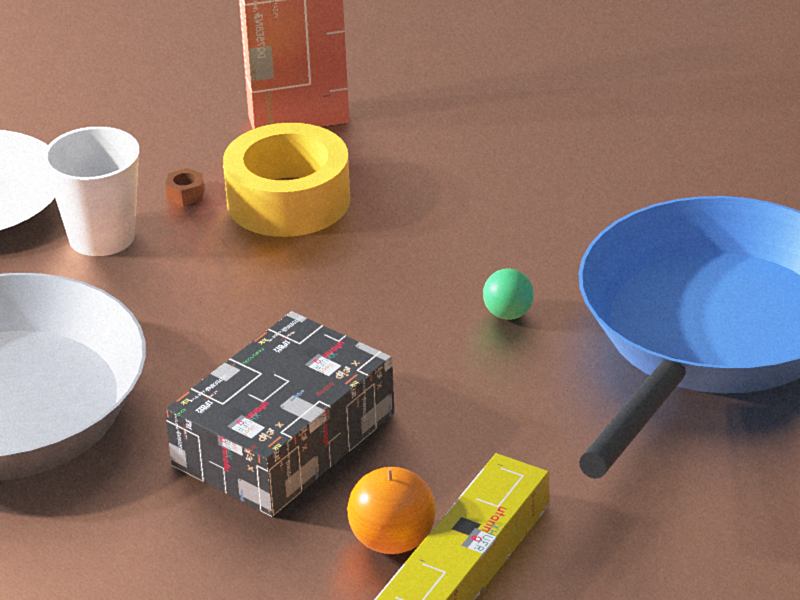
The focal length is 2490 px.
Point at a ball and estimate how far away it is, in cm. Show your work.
Position in the image: (508, 294)
Endpoints: (483, 294), (533, 294)
Apparent span = 533 - 483 = 50 px
Physical span ≈ 4.2 cm
Depth = focal length · physical span / apparent span = 2490 · 4.2 / 50 = 209.2 cm
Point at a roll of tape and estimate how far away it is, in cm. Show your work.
Position in the image: (287, 198)
Endpoints: (225, 184), (348, 175)
Apparent span = √((348 - 225)² + (184 - 175)²) = 123 px
Physical span ≈ 10.9 cm
Depth = focal length · physical span / apparent span = 2490 · 10.9 / 123 = 220.7 cm
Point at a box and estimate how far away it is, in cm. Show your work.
Position in the image: (280, 412)
Endpoints: (199, 478), (360, 343)
Apparent span = √((360 - 199)² + (478 - 343)²) = 210 px
Physical span ≈ 16.8 cm
Depth = focal length · physical span / apparent span = 2490 · 16.8 / 210 = 199.2 cm
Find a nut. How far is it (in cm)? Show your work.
Position in the image: (185, 186)
Endpoints: (166, 188), (203, 185)
Apparent span = √((203 - 166)² + (188 - 185)²) = 37 px
Physical span ≈ 3.3 cm
Depth = focal length · physical span / apparent span = 2490 · 3.3 / 37 = 222.1 cm
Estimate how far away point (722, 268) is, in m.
2.145
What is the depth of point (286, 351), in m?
1.982
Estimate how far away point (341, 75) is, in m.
2.323
